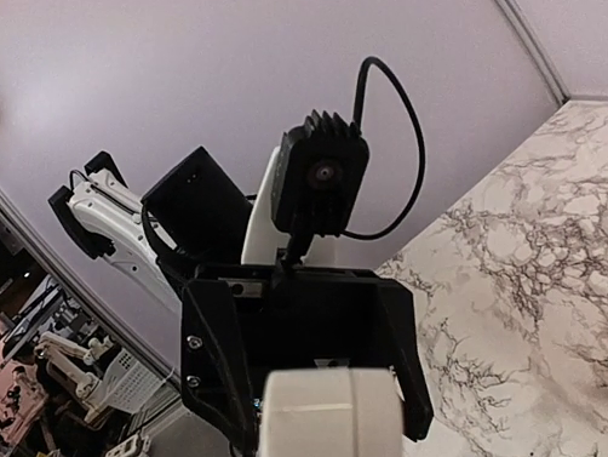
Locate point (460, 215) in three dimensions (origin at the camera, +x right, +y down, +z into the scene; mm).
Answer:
(265, -24, 673)

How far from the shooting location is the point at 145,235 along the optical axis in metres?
0.354

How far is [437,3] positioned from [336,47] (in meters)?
0.226

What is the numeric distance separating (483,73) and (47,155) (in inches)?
33.83

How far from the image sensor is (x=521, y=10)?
676mm

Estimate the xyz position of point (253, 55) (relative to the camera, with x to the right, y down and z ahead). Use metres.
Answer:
(-0.089, -0.304, 0.690)

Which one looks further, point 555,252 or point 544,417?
point 555,252

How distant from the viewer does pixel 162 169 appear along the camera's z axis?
2.364 feet

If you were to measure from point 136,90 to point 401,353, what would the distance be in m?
0.687

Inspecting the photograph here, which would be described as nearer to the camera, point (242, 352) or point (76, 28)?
point (242, 352)

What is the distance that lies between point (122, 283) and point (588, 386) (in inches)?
30.93

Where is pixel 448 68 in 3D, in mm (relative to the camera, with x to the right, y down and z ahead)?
(274, -306, 725)

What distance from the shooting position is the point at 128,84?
2.225 ft

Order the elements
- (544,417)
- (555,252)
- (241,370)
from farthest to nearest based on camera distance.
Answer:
1. (555,252)
2. (544,417)
3. (241,370)

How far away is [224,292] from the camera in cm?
17.6

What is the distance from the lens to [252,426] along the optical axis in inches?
5.06

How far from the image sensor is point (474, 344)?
425mm

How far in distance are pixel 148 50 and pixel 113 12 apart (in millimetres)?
107

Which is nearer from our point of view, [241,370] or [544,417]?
[241,370]

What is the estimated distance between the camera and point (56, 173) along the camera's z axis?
0.701 meters

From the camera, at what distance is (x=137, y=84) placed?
2.232ft

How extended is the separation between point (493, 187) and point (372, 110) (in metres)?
0.253

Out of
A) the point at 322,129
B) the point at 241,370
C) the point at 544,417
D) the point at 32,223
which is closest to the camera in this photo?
the point at 241,370
